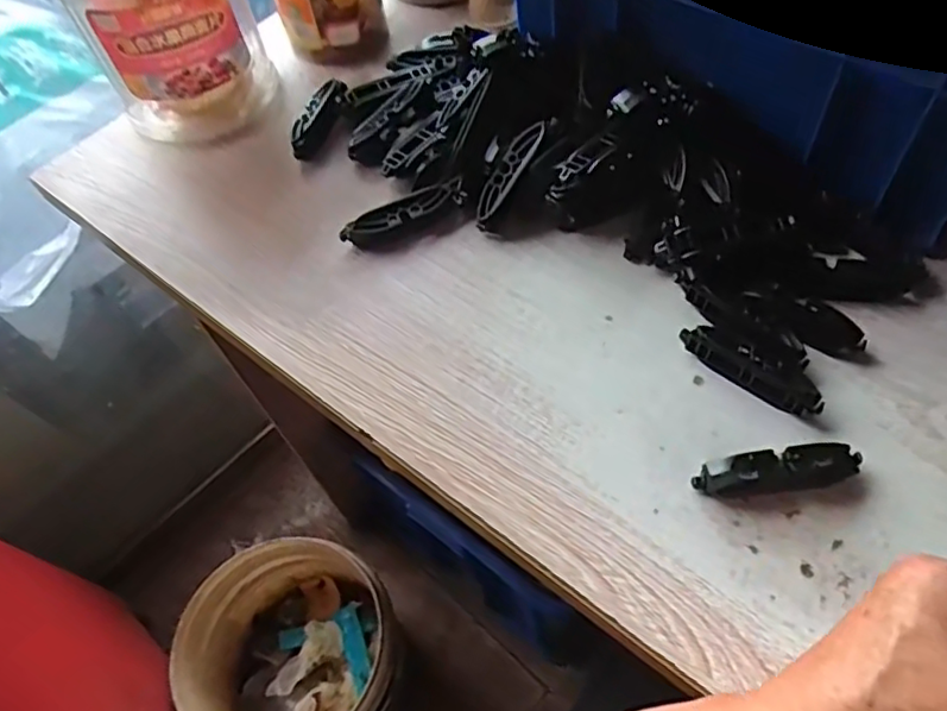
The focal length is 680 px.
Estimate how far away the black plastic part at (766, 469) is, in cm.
34.8
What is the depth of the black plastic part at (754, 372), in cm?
37.8
